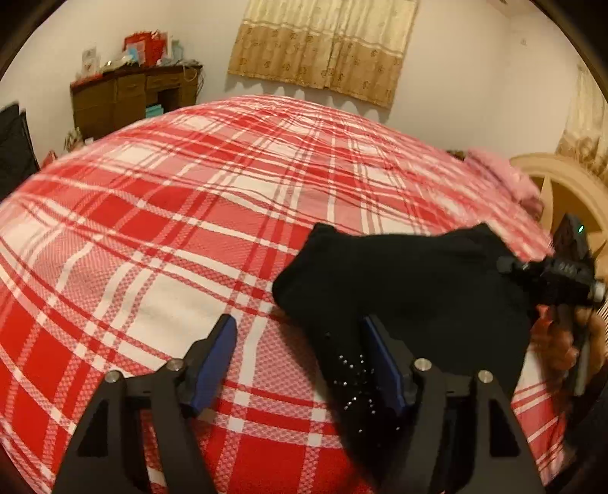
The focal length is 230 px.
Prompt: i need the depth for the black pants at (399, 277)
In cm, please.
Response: 12.4cm

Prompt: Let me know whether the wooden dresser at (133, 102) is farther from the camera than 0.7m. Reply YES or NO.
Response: YES

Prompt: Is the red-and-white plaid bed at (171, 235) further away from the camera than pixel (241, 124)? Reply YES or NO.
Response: NO

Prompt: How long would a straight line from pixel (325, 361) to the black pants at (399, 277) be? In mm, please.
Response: 64mm

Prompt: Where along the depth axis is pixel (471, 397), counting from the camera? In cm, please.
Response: 5.4cm

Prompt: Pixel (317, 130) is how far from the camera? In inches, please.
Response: 18.6in

